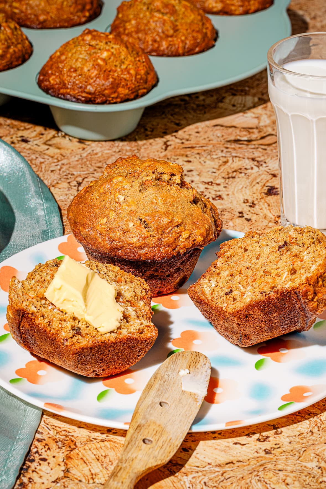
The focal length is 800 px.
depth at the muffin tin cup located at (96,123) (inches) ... 22.2
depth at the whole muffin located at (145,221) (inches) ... 15.1
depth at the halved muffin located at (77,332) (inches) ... 13.7
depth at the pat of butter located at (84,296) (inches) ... 13.7
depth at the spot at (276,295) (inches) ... 14.1
